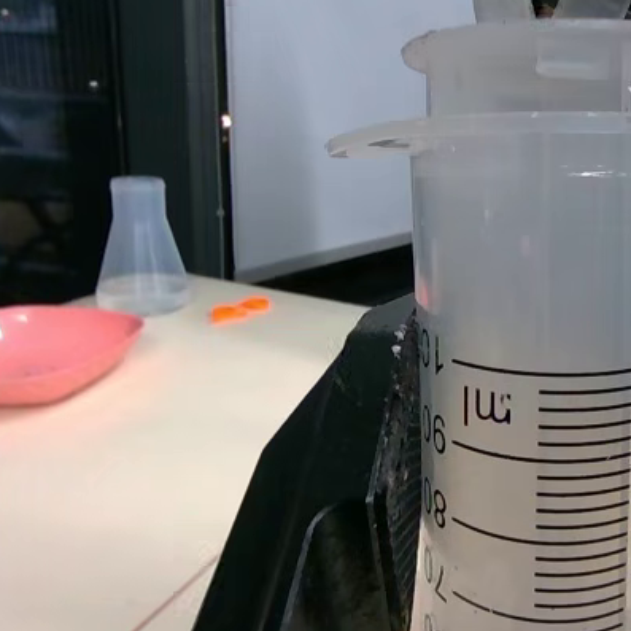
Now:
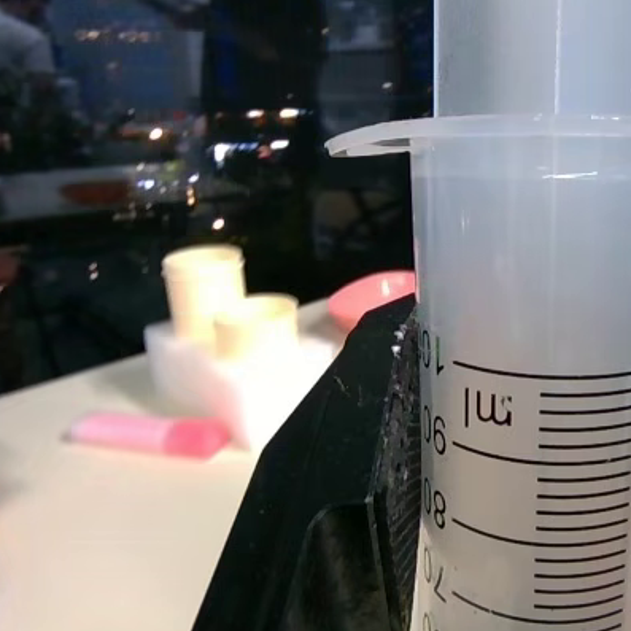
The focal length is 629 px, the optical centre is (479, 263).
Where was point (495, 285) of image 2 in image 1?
moved
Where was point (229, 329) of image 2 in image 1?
out of view
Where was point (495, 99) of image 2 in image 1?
moved
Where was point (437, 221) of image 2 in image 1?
moved
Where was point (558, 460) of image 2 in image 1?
moved
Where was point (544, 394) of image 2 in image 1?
moved
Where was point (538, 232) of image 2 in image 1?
moved
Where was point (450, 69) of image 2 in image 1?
moved
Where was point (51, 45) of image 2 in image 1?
out of view
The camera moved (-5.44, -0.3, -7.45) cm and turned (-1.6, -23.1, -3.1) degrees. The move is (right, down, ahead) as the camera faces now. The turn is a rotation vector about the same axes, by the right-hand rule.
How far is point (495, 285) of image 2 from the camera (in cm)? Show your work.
Match in image 1: it moved, so can't triangulate
Estimated depth ≈ 7.5 cm
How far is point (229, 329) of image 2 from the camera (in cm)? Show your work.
Match in image 1: out of view, so can't triangulate
Estimated depth ≈ 45.0 cm
